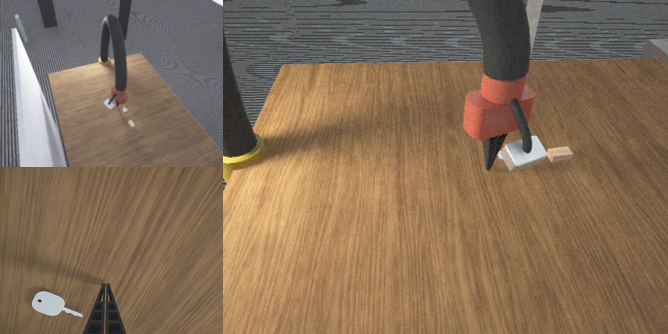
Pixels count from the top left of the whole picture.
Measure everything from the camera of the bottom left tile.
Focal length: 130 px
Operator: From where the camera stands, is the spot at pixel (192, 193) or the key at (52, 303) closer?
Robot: the spot at pixel (192, 193)
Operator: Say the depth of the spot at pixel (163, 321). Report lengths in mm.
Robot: 135 mm
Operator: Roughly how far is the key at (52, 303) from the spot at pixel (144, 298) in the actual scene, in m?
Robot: 0.087 m
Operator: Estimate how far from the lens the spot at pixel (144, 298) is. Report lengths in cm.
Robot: 12.1 cm
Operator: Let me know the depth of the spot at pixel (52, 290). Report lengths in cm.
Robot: 11.4 cm
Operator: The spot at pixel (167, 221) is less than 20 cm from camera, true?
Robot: yes
